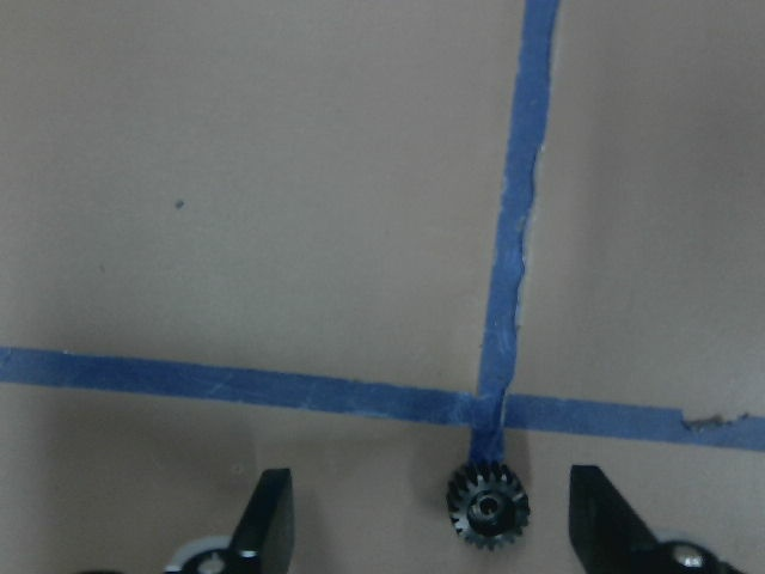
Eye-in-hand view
Along the camera's viewing axis, the small black bearing gear @ (487, 501) is 0.154 m out.
Lining my fingers up with the small black bearing gear @ (487, 501) takes a sideways move of 0.016 m right.
To bring the jaws onto the small black bearing gear @ (487, 501) vertically in the wrist view, the gripper should travel 0.001 m down.
